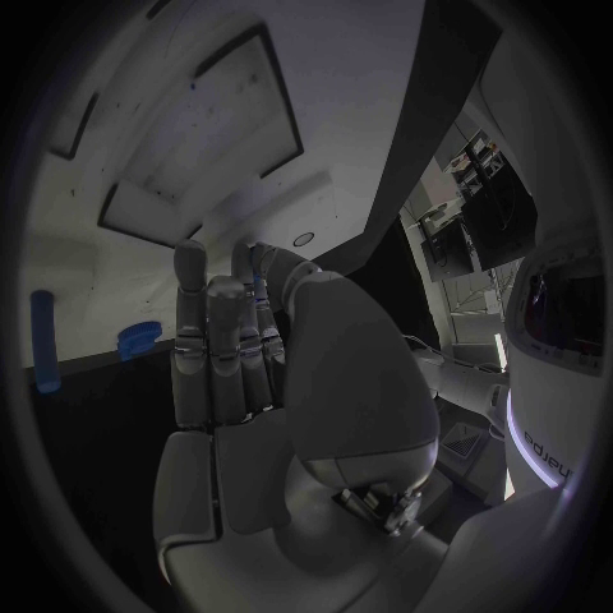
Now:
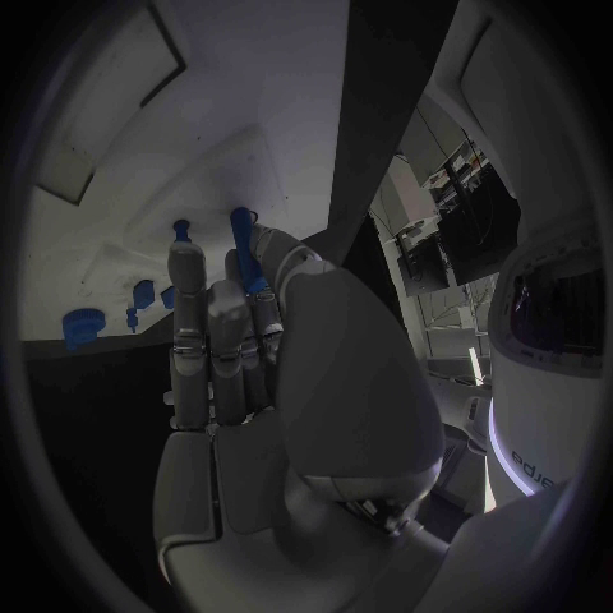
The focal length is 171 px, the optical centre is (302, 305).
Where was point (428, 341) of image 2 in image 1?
[453, 327]
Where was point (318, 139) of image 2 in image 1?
[368, 171]
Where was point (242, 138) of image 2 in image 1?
[312, 180]
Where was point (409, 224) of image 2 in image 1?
[432, 207]
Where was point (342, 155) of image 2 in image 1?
[384, 178]
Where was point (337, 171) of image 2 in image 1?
[378, 190]
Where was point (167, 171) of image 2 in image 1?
[246, 209]
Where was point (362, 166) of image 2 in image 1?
[398, 183]
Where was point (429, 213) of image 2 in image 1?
[452, 196]
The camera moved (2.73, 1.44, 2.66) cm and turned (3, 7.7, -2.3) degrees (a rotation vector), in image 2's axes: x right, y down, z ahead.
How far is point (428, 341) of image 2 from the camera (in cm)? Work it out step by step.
In image 1: (453, 327)
Lens distortion: too large to triangulate
Depth by eye ~ 324.8 cm
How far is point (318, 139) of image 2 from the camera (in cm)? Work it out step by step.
In image 1: (368, 171)
Lens distortion: too large to triangulate
Depth by eye ~ 9.4 cm
